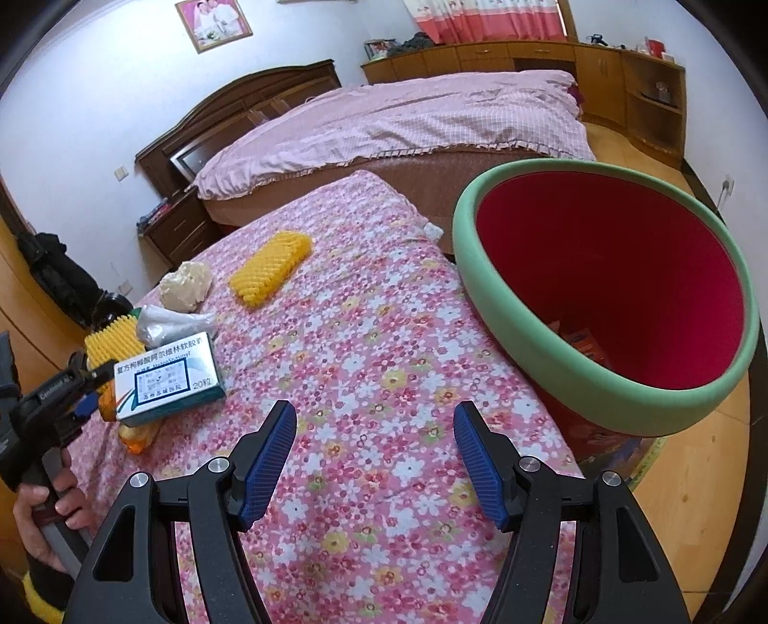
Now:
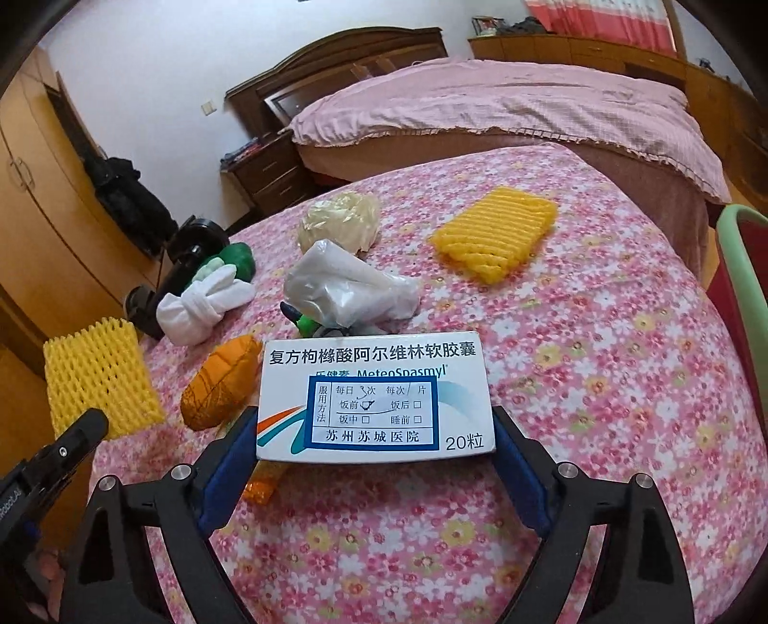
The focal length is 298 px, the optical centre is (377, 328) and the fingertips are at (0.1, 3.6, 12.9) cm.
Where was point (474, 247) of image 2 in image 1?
[244, 285]
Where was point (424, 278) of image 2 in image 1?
[225, 312]
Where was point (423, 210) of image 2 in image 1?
[242, 261]
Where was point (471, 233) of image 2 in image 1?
[245, 275]
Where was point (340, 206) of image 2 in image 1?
[181, 274]
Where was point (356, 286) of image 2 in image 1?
[165, 325]
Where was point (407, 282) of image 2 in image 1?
[207, 317]
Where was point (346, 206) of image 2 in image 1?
[184, 273]
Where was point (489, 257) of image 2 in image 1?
[250, 289]
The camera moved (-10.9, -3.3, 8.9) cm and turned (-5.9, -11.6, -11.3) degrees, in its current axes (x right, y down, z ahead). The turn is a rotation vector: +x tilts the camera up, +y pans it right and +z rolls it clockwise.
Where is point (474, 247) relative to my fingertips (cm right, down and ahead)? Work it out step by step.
In image 1: (244, 285)
Lens distortion: too large to triangulate
Depth ~ 15.8 cm
Right of the camera ~ 5.5 cm
Down from the camera ~ -4.6 cm
Offset = (right, down, depth) - fingertips = (5.5, -4.6, 15.8) - (0.1, 3.6, 12.9) = (5.4, -8.2, 2.9) cm
Between the fingers? no
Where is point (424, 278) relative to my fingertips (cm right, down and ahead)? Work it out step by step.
In image 1: (225, 312)
Lens distortion: too large to triangulate
Depth ~ 18.0 cm
Right of the camera = (x - centre x) * depth / focal length = (424 - 377) * 18.0 / 298 = 2.8 cm
Down from the camera = (y - centre y) * depth / focal length = (278 - 328) * 18.0 / 298 = -3.0 cm
Offset = (right, down, depth) - fingertips = (2.8, -3.0, 18.0) - (0.1, 3.6, 12.9) = (2.7, -6.6, 5.1) cm
Between the fingers? no
